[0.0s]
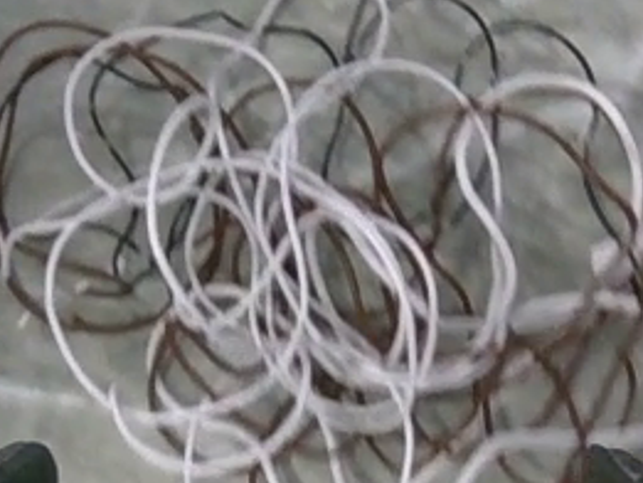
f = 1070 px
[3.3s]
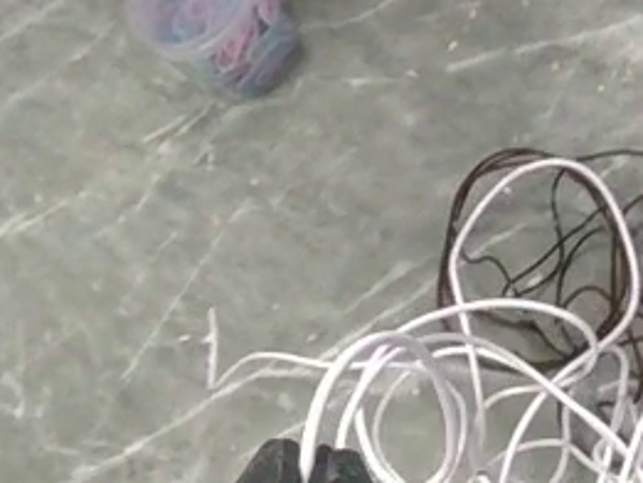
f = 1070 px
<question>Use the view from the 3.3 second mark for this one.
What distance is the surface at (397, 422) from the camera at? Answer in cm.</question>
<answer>42.3</answer>
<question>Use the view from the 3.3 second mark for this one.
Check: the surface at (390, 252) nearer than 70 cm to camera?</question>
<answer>Yep</answer>
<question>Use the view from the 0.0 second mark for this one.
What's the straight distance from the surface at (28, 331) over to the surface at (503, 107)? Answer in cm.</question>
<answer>14.5</answer>
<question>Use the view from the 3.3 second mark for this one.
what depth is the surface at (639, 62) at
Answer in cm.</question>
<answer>42.4</answer>
